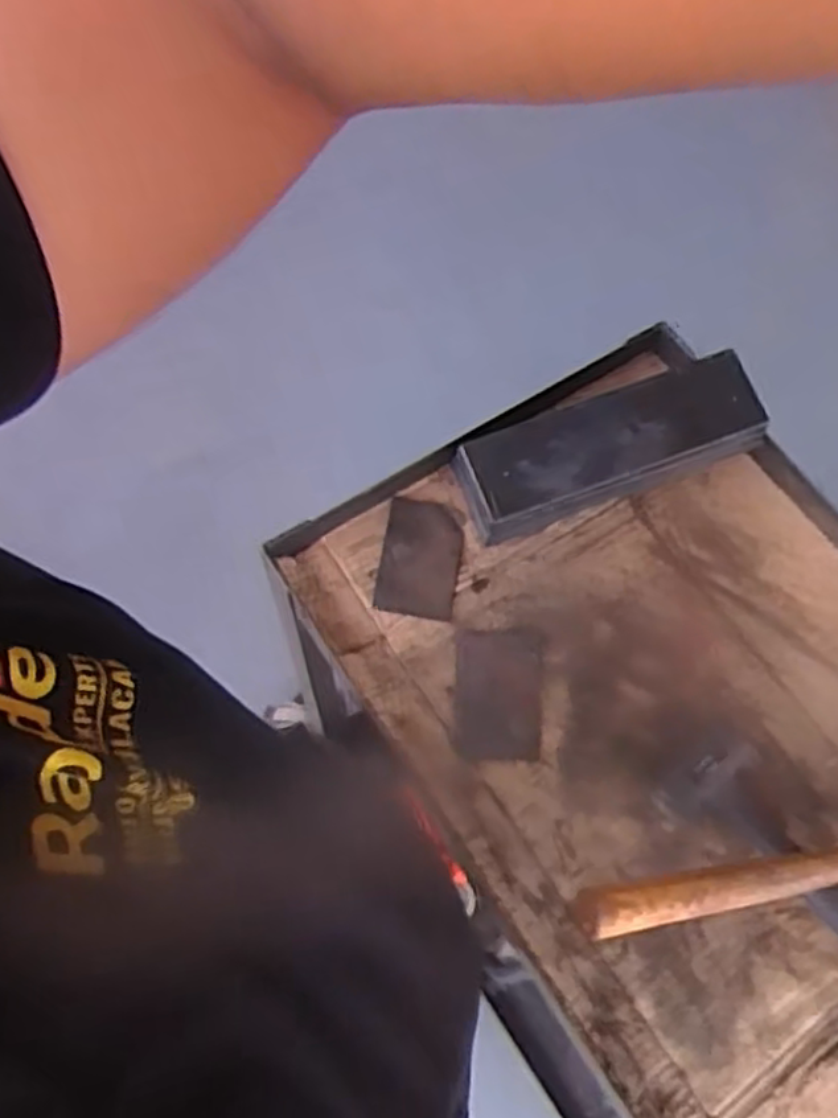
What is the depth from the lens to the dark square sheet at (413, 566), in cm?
78.4
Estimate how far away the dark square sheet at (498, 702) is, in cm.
75.3
